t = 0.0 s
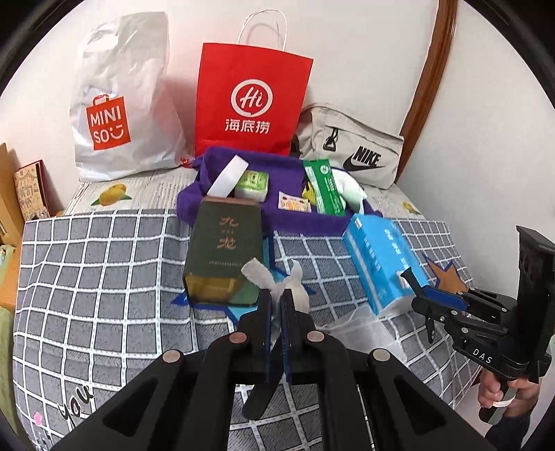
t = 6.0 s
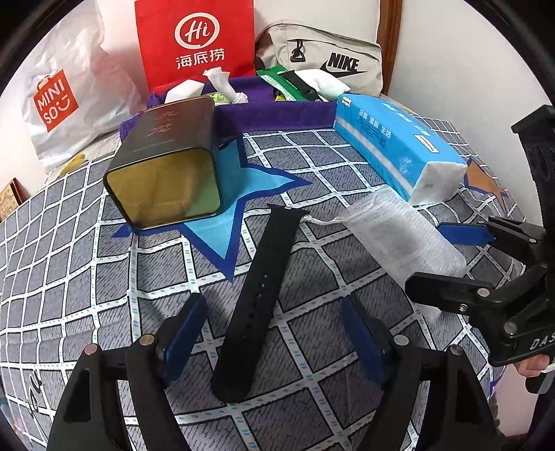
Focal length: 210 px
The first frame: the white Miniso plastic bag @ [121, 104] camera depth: 22.4 cm
